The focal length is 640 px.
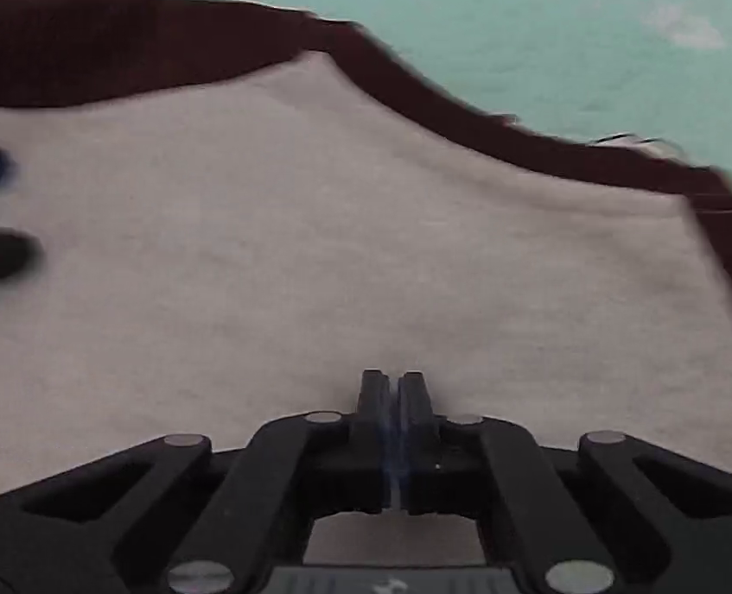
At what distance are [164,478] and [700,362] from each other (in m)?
0.103

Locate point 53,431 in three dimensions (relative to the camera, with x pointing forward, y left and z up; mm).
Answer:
(116, 62, -28)

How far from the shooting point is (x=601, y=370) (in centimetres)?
12.1

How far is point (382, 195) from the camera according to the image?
0.152m

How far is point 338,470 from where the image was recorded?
87 mm

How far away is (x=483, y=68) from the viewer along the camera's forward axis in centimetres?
22.8

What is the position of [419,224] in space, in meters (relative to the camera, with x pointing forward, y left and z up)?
(0.146, -0.012, 0.017)

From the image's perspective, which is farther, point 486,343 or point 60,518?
point 486,343

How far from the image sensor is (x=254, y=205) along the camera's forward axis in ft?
0.495

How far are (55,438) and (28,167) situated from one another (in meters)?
0.085

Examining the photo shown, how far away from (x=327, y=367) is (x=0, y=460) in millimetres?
71

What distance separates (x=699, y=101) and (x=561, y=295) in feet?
0.488

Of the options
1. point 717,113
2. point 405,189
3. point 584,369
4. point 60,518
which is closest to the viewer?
point 60,518

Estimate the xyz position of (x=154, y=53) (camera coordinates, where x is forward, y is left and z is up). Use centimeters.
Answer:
(18.1, 6.6, 7.3)

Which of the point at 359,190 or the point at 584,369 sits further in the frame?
the point at 359,190

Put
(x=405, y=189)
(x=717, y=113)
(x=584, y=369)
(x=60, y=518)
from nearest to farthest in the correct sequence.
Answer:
(x=60, y=518) < (x=584, y=369) < (x=405, y=189) < (x=717, y=113)

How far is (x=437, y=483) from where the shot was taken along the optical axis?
90 millimetres

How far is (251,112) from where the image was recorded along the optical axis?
16.9cm

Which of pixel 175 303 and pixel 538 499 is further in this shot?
pixel 175 303

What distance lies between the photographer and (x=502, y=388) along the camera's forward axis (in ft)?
0.399

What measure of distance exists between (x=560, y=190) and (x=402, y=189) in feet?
0.127

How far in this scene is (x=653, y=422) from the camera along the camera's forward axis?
11.5 centimetres

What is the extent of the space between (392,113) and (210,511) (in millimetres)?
124
